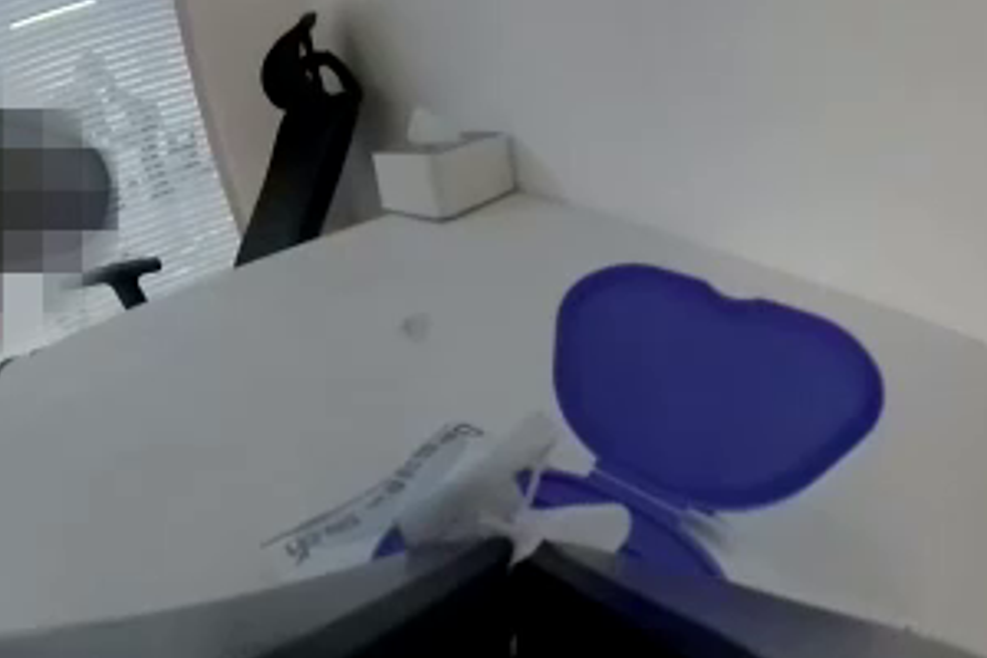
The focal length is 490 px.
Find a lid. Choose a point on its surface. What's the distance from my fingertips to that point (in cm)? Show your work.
Where the fingertips would meet: pixel (488, 534), depth: about 10.7 cm
Lid: pixel (718, 403), depth: about 15.2 cm
Ahead = object depth - fingertip depth = 15.2 - 10.7 = 4.5 cm
Right of the fingertips: about 7.2 cm
Down from the fingertips: about -2.0 cm
Total distance = sqrt(ahead^2 + right^2 + down^2) = sqrt(4.5^2 + 7.2^2 + (-2.0)^2) = 8.7 cm
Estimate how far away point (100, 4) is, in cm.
78.9
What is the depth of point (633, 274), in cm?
17.8
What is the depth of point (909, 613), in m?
0.12
